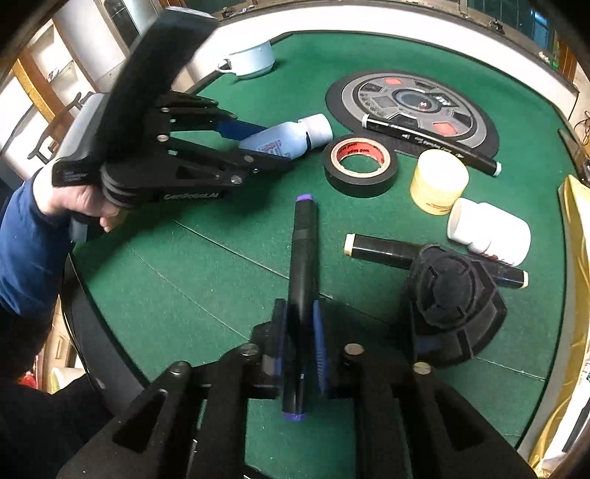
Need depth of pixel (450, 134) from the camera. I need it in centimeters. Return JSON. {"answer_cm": 17.5}
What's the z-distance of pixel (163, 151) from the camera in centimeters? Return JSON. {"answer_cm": 10.9}
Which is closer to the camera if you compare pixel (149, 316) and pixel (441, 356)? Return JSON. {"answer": "pixel (441, 356)"}
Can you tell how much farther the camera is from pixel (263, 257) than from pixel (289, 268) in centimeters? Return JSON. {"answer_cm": 2.1}
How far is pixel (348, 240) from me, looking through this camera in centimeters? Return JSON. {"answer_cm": 13.8}
